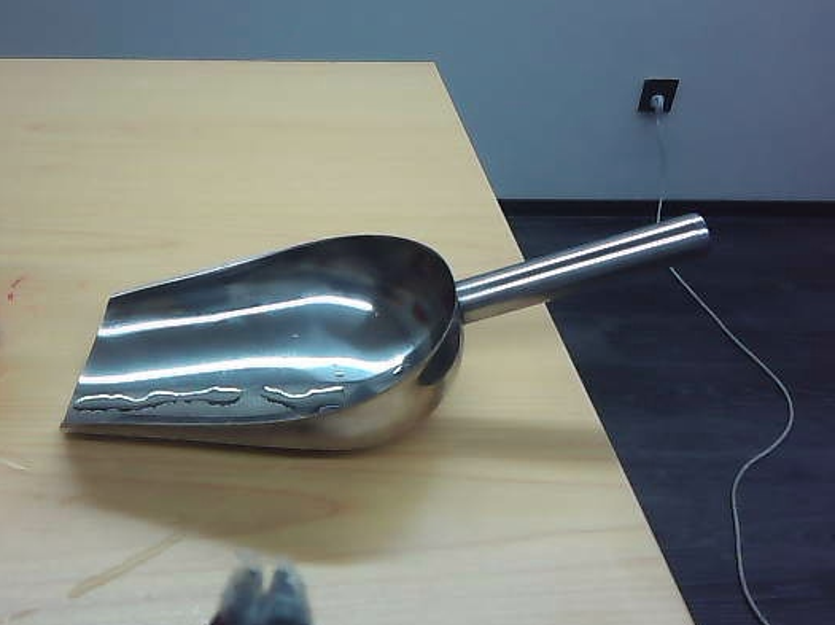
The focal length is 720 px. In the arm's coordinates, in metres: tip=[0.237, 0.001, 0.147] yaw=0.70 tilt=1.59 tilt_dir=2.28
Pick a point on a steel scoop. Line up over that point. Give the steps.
Steel scoop: at (277, 339)
Where the gripper would land: below the image
Offset right in the image: about -0.022 m
Offset up in the image: about 0.208 m
Image right, in the arm's axes = (cos(yaw), sin(yaw)) = (cos(0.70), sin(0.70)) = (0.765, 0.644)
Image up, in the arm's axes = (-sin(yaw), cos(yaw)) = (-0.644, 0.765)
Move = offset right * image right + offset up * image up = -0.022 * (0.765, 0.644) + 0.208 * (-0.644, 0.765) = (-0.151, 0.145) m
New position = tip + move = (0.237, 0.001) + (-0.151, 0.145) = (0.086, 0.146) m
Distance to move = sqrt((-0.151)^2 + 0.145^2) = 0.209 m
Lined up to begin with (within 0.02 m)? 0.209 >= 0.02, so no
